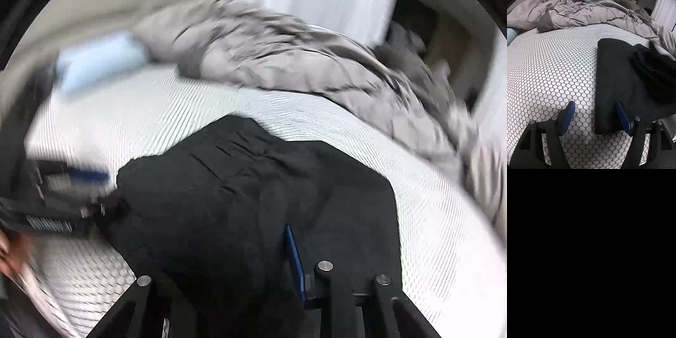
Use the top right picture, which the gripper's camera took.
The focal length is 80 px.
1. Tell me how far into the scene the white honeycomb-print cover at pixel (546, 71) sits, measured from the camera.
195 mm
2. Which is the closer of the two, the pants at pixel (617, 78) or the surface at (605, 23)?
the pants at pixel (617, 78)
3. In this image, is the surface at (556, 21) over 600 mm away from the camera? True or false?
false
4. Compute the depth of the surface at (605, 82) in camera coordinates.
156 mm
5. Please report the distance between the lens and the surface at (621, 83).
156 mm
